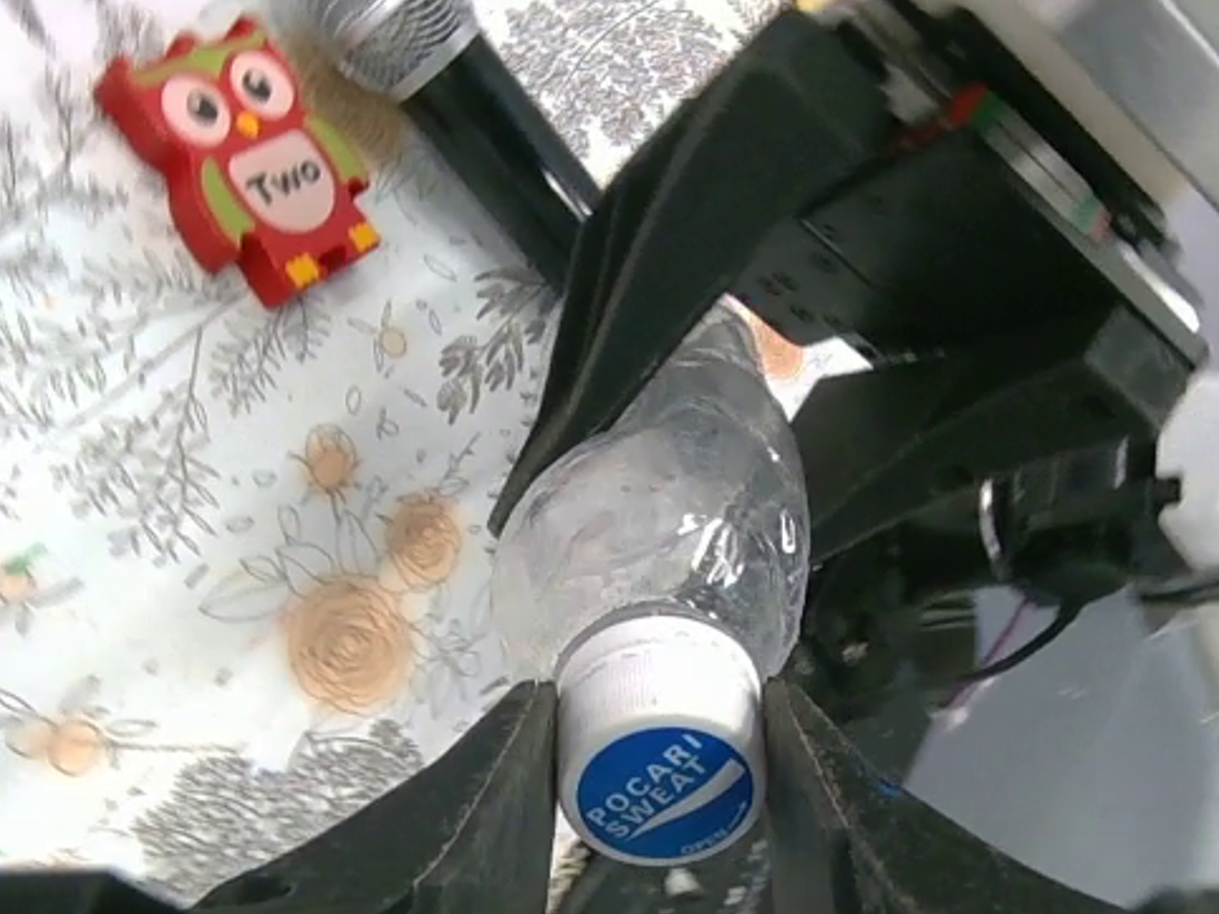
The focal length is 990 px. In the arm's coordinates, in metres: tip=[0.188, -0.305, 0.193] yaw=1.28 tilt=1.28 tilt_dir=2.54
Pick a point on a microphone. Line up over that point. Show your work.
Microphone: pixel (397, 31)
Where the gripper would land: (224, 770)
Gap right in the picture ≈ 0.001 m
Gap up in the picture ≈ 0.208 m
Picture right, in the arm's axes = (cos(yaw), sin(yaw)) = (cos(1.28), sin(1.28)) = (0.287, 0.958)
Picture up, in the arm's axes = (-sin(yaw), cos(yaw)) = (-0.958, 0.287)
Move = gap right × picture right + gap up × picture up = 0.001 × (0.287, 0.958) + 0.208 × (-0.958, 0.287) = (-0.199, 0.061) m
Goal = tip + move = (0.188, -0.305) + (-0.199, 0.061) = (-0.011, -0.244) m
Length of the move = √((-0.199)² + 0.061²) = 0.208 m
Lined up before moving (within 0.02 m)? 0.208 ≥ 0.02, so no
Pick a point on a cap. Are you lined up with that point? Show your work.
Cap: pixel (659, 733)
Where the gripper would land: (224, 770)
Gap right in the picture ≈ -0.015 m, ignoring height (the point only appears right of the landing spot because of the viewpoint)
Gap up in the picture ≈ -0.007 m, ignoring height (the point only appears above the landing spot because of the viewpoint)
Picture right, in the arm's axes = (cos(yaw), sin(yaw)) = (cos(1.28), sin(1.28)) = (0.287, 0.958)
Picture up, in the arm's axes = (-sin(yaw), cos(yaw)) = (-0.958, 0.287)
Move = gap right × picture right + gap up × picture up = -0.015 × (0.287, 0.958) + (-0.007) × (-0.958, 0.287) = (0.002, -0.016) m
Goal = tip + move = (0.188, -0.305) + (0.002, -0.016) = (0.190, -0.321) m
Length of the move = √(0.002² + (-0.016)²) = 0.016 m
Lined up (within 0.02 m)? 0.016 < 0.02, so yes
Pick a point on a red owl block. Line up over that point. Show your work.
Red owl block: pixel (263, 178)
Where the gripper would land: (224, 770)
Gap right in the picture ≈ -0.021 m, ignoring height (the point only appears right of the landing spot because of the viewpoint)
Gap up in the picture ≈ 0.159 m
Picture right, in the arm's axes = (cos(yaw), sin(yaw)) = (cos(1.28), sin(1.28)) = (0.287, 0.958)
Picture up, in the arm's axes = (-sin(yaw), cos(yaw)) = (-0.958, 0.287)
Move = gap right × picture right + gap up × picture up = -0.021 × (0.287, 0.958) + 0.159 × (-0.958, 0.287) = (-0.158, 0.026) m
Goal = tip + move = (0.188, -0.305) + (-0.158, 0.026) = (0.030, -0.279) m
Length of the move = √((-0.158)² + 0.026²) = 0.160 m
Lined up before moving (within 0.02 m)? 0.160 ≥ 0.02, so no
